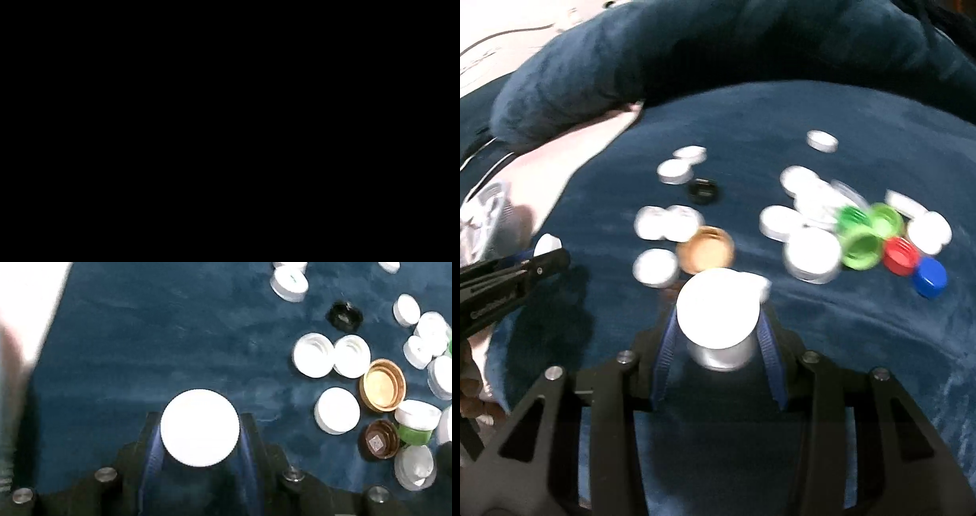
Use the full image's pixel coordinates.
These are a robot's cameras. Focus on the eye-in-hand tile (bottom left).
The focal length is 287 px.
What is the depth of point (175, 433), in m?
0.119
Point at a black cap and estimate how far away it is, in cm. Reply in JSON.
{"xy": [345, 315], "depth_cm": 22.8}
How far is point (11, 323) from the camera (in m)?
0.220
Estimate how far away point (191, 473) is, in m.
0.170
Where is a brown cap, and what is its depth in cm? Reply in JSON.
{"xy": [381, 439], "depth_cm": 18.2}
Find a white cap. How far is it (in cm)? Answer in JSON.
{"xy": [199, 427], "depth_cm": 12.2}
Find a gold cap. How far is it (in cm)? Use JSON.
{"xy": [382, 385], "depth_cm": 19.9}
